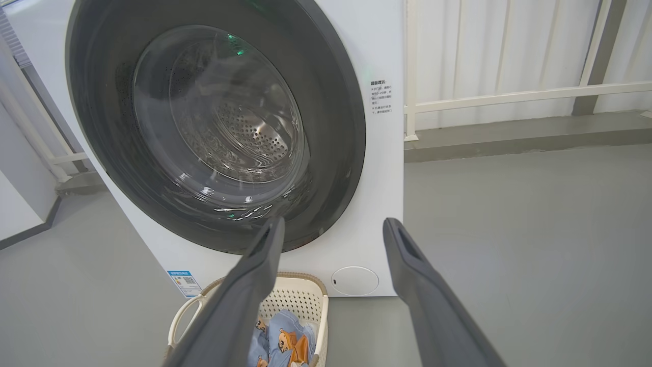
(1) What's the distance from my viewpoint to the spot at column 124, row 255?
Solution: 90.8 cm
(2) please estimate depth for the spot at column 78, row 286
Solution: 80.1 cm
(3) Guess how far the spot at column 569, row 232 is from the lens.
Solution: 67.0 cm
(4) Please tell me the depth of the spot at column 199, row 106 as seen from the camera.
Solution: 43.7 cm
